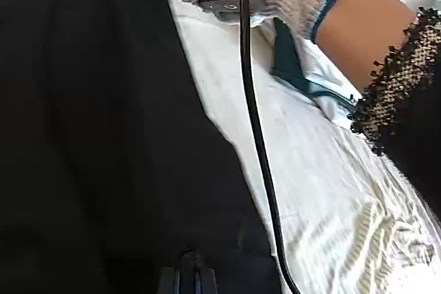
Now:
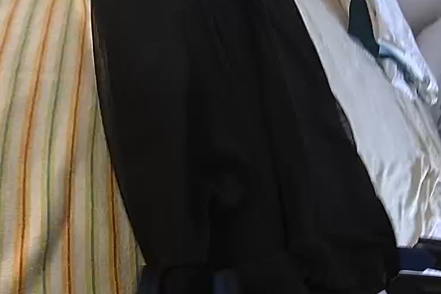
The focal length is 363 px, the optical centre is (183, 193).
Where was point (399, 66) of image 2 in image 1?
[340, 103]
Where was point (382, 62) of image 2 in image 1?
[318, 101]
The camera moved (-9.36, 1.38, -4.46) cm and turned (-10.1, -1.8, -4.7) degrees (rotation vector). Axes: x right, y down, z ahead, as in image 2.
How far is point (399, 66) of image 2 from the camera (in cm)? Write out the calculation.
Same point in image 1: (340, 103)
Lens distortion: too large to triangulate
Depth ~ 46.9 cm
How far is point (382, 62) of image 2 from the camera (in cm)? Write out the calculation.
Same point in image 1: (318, 101)
Lens distortion: too large to triangulate
Depth ~ 45.3 cm
